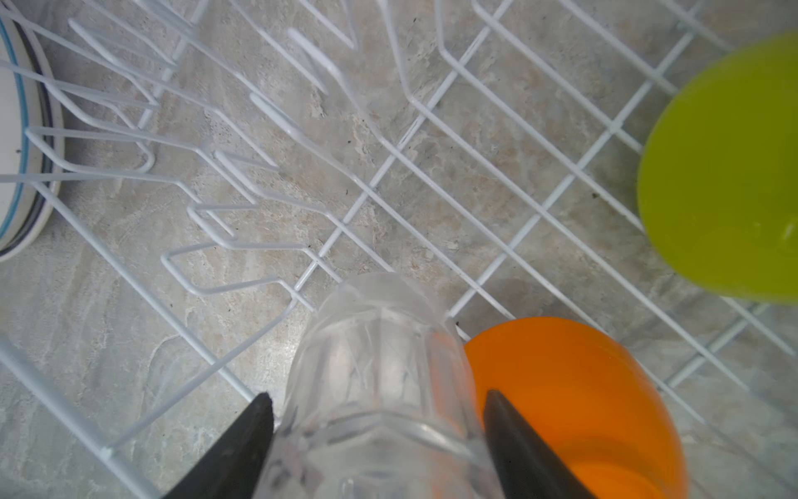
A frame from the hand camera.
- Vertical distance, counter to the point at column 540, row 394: 6.6 cm
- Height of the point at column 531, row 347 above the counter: 4.7 cm
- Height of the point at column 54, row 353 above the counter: 0.0 cm
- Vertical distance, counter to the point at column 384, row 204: 0.0 cm
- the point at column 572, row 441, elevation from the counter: 7.7 cm
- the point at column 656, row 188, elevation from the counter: 3.6 cm
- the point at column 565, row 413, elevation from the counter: 7.1 cm
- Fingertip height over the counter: 10.2 cm
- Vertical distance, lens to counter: 18.7 cm
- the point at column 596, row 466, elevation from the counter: 8.2 cm
